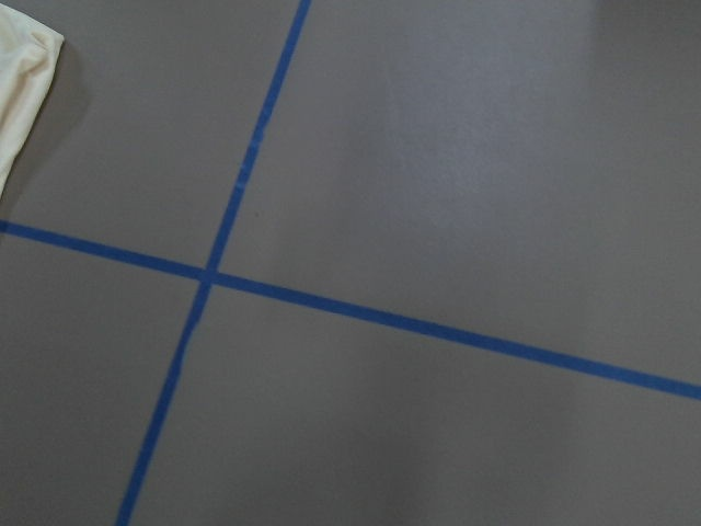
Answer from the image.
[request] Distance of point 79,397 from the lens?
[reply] about 14.6in
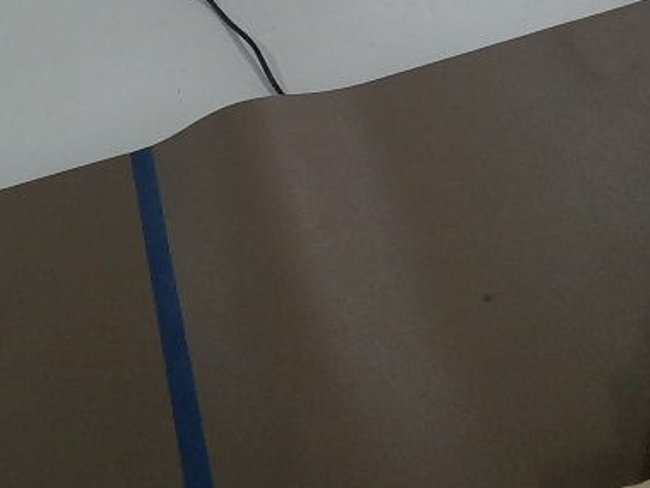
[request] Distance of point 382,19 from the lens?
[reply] about 20.2in
